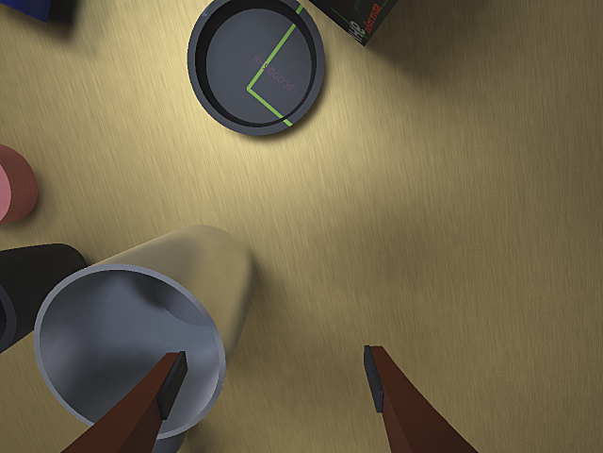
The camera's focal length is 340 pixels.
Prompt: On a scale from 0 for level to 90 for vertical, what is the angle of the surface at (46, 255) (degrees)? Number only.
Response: 82

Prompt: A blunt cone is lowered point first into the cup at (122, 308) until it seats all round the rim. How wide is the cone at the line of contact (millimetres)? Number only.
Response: 72

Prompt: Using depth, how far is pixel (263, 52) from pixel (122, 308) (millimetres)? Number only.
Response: 159

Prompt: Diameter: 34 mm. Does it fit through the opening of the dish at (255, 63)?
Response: yep

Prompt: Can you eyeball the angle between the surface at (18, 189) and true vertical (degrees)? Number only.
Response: 0

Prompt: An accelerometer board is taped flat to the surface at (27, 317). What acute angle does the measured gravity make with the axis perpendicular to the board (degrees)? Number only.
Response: 88

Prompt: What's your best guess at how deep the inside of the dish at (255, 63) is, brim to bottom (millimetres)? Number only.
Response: 9

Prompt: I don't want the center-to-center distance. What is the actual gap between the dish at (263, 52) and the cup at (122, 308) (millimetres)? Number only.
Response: 58

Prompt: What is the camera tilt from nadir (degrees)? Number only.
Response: 13

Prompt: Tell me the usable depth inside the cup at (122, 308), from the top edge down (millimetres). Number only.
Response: 84

